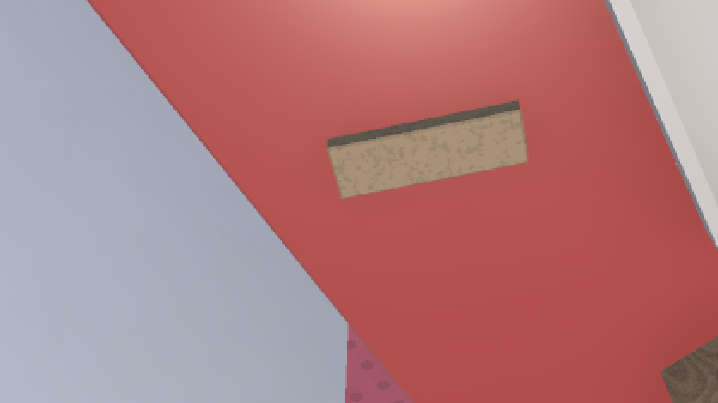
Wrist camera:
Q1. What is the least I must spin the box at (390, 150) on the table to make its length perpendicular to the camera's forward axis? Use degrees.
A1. 13

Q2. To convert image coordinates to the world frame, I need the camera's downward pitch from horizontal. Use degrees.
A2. 59

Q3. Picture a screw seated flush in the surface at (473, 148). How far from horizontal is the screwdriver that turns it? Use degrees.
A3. 90

